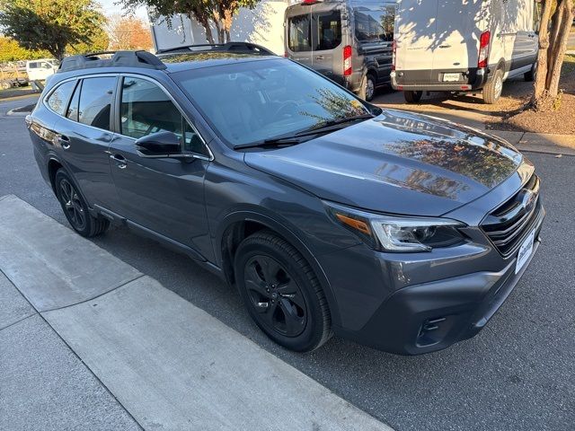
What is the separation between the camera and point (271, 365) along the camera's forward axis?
8.68 ft

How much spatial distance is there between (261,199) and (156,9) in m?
10.6

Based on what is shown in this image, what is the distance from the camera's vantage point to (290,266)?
243 centimetres

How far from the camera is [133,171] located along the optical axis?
3383 millimetres

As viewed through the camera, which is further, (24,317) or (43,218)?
(43,218)

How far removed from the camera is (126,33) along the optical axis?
53.9m

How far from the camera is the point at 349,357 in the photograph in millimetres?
2674

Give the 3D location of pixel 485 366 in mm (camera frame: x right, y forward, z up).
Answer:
(1116, 2488, -853)

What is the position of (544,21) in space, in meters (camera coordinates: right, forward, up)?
(4.06, 7.00, 3.07)

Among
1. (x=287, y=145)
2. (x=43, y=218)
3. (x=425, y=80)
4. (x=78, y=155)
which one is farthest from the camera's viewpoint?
(x=425, y=80)

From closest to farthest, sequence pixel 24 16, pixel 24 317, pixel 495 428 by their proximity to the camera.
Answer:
pixel 495 428
pixel 24 317
pixel 24 16

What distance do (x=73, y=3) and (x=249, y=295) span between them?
22.3 meters

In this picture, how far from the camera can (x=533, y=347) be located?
2588mm

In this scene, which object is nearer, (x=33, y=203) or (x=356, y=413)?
(x=356, y=413)

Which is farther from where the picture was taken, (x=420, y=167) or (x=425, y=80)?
(x=425, y=80)

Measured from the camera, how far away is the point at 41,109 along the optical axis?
4.75 m

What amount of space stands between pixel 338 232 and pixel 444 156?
90 centimetres

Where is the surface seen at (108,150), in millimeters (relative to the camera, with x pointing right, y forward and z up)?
(-1470, 3623, 534)

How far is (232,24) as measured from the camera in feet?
47.3

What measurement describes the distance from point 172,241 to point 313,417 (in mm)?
1680

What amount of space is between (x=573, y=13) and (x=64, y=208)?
25.8 feet

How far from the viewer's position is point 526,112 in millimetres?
7582

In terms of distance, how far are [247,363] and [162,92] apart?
1.92 m
